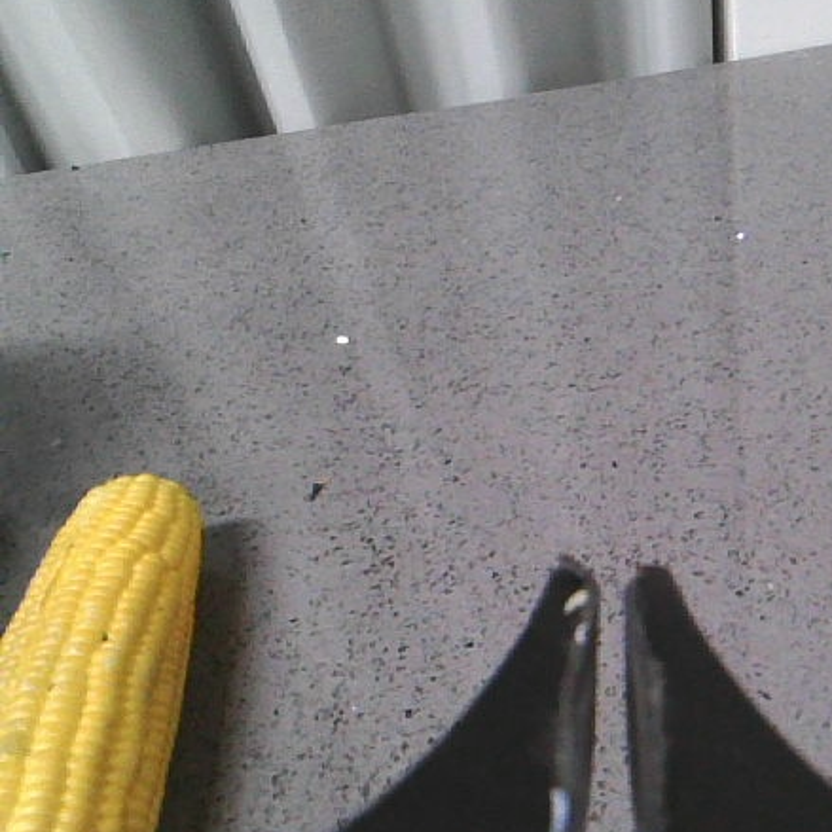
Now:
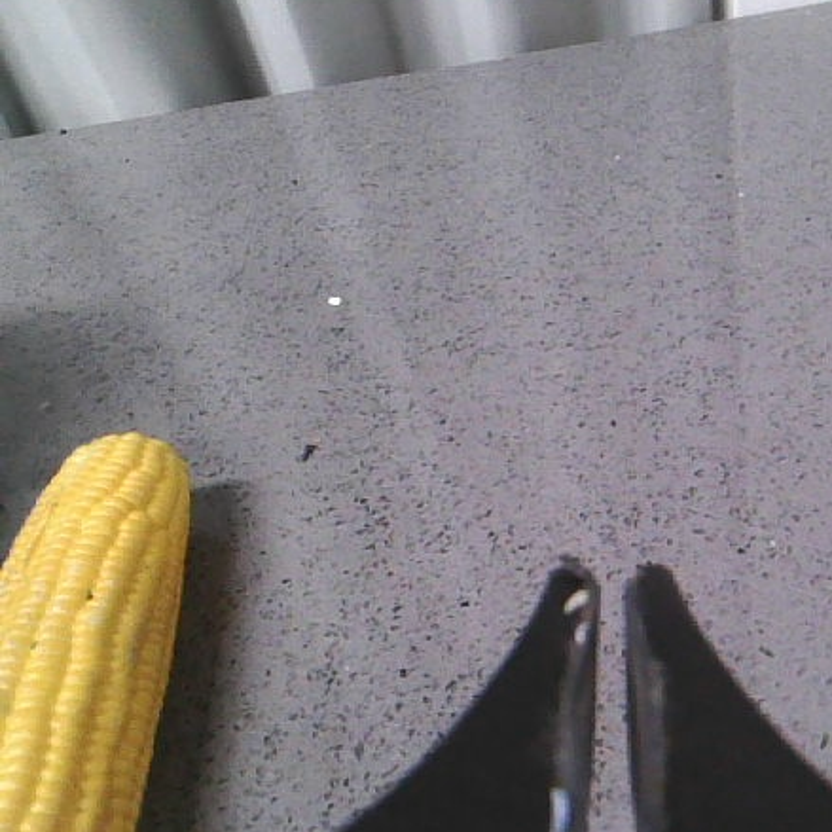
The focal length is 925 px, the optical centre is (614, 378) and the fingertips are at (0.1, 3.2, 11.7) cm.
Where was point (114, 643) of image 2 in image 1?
[128, 684]
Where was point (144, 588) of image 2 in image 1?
[158, 629]
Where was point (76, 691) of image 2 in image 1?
[91, 732]
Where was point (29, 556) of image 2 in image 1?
[45, 597]
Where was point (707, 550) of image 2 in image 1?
[706, 592]
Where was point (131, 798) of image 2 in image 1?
out of view
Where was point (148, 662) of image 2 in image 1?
[161, 702]
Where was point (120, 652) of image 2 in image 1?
[134, 693]
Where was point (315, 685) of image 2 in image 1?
[322, 724]
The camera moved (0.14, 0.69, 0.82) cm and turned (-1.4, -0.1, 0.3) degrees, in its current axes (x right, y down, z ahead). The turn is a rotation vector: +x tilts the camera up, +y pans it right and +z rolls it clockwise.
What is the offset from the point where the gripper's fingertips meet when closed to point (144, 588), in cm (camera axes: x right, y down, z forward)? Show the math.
Same point in image 1: (158, 629)
Lens distortion: small
With the camera's turn undone = (158, 629) rotated by (1.4, 0.1, -0.3) degrees = (164, 607)
Disparity in x = 164 − 144 = 20 px
Pixels from centre = 164 − 614 = -450 px
Depth = (focal length × move right − pixels from centre × move ahead) / disparity = (925 × 0.14 − (-450) × 0.82) / 20 = (129.5 − (-369)) / 20 = 498.5 / 20 = 24.9 cm
Right of the camera ≈ -12.5 cm
Down from the camera ≈ 5.6 cm
Offset = (right, down, depth) − fingertips = (-12.5, 5.6, 24.9) − (0.1, 3.2, 11.7) = (-12.6, 2.4, 13.2) cm
Between the fingers? no
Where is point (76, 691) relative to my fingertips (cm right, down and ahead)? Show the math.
Same point in image 1: (91, 732)
Lens distortion: small
With the camera's turn undone = (91, 732) rotated by (1.4, 0.1, -0.3) degrees = (100, 709)
Disparity in x = 100 − 76 = 24 px
Pixels from centre = 100 − 614 = -514 px
Depth = (focal length × move right − pixels from centre × move ahead) / disparity = (925 × 0.14 − (-514) × 0.82) / 24 = (129.5 − (-421.48)) / 24 = 550.98 / 24 = 23.0 cm
Right of the camera ≈ -13.2 cm
Down from the camera ≈ 7.7 cm
Offset = (right, down, depth) − fingertips = (-13.2, 7.7, 23.0) − (0.1, 3.2, 11.7) = (-13.3, 4.5, 11.3) cm
Between the fingers? no
